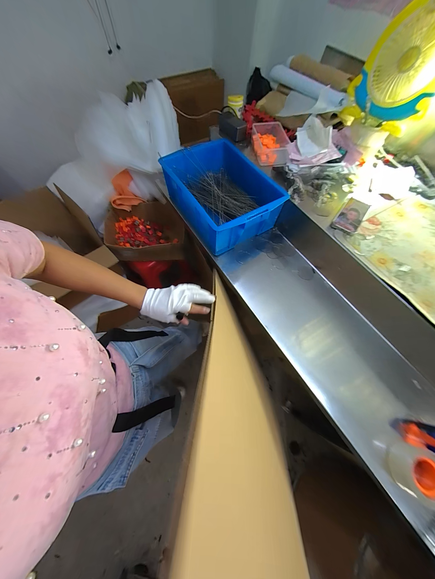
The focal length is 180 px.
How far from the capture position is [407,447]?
0.46 metres

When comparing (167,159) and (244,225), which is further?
(167,159)

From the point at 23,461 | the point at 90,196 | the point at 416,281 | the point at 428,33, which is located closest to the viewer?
the point at 23,461

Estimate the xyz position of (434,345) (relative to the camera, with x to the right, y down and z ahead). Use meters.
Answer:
(0.692, 0.180, 0.585)

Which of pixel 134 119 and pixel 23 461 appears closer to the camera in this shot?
pixel 23 461

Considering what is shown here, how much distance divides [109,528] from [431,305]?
5.496 ft

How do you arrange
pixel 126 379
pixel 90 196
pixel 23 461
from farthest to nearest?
pixel 90 196 > pixel 126 379 > pixel 23 461

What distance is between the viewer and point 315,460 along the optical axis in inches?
39.75

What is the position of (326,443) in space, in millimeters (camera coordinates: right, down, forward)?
(599, 844, 1009)

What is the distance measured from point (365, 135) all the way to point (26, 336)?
3.803ft

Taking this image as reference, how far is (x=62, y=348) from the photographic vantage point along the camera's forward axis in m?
0.19

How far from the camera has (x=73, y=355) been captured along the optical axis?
0.20 metres

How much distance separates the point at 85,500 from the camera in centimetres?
101.7

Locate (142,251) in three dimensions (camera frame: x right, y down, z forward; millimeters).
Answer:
(-372, -188, 916)

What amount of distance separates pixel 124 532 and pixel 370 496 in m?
1.19

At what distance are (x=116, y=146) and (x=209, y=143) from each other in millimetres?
446

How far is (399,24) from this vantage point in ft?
1.97

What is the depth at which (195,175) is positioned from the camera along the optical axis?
2.319 ft

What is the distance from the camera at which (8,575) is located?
13.0cm

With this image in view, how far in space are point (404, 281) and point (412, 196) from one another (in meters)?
0.41

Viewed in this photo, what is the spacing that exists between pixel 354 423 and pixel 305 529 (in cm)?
54.5

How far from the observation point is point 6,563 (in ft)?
0.42

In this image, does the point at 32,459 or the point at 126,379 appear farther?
the point at 126,379
